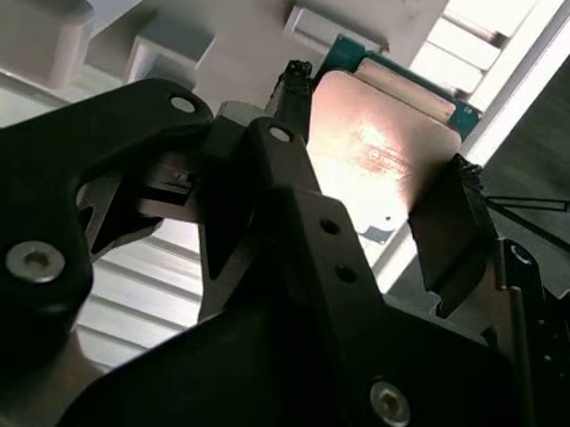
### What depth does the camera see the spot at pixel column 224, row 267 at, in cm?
Close to 10.2 centimetres.

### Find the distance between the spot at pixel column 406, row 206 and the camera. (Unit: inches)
6.2 inches or so.

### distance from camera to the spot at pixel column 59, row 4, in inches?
About 6.5 inches.

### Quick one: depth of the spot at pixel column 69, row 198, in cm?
Looks like 7.6 centimetres.

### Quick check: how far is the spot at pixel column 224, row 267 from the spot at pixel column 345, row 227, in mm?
~26 millimetres

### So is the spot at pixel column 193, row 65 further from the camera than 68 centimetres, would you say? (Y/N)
N

